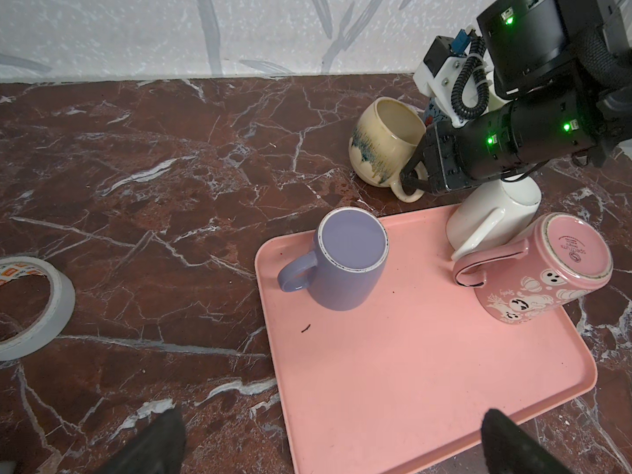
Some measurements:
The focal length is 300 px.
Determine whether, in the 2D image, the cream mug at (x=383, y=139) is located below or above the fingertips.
above
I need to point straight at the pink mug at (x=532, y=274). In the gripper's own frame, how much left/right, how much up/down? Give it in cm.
right: 21, then down: 6
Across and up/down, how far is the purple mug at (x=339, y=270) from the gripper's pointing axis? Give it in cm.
right: 1, then down: 5
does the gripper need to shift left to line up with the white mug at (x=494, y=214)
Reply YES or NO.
NO
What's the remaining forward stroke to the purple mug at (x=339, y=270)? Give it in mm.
187
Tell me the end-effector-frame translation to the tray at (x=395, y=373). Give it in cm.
right: 7, then down: 17, then forward: 18
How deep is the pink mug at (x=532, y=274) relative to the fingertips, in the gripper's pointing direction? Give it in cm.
21
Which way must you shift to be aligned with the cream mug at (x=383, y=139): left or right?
right
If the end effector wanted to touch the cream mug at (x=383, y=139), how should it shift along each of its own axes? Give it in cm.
right: 6, then up: 5, then forward: 34
